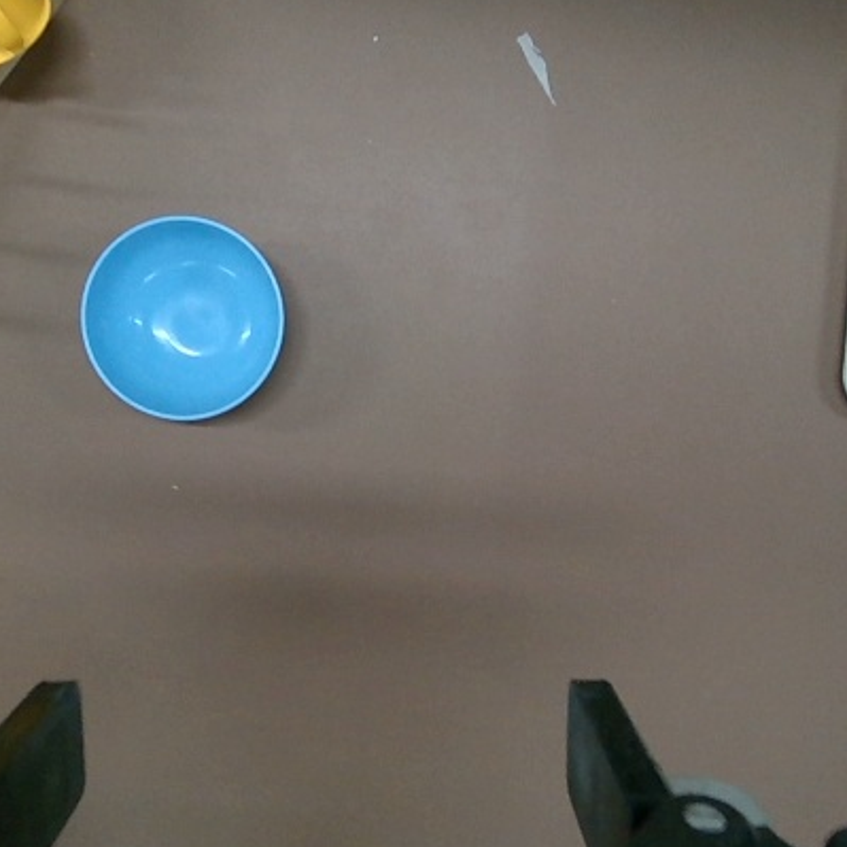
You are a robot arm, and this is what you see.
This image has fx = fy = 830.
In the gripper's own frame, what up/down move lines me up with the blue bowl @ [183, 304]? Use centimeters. Up 8.4 centimeters.
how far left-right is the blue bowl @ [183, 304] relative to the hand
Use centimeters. Left 12.9 centimeters.
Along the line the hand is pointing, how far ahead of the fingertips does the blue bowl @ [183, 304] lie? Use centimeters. Roughly 42.3 centimeters.
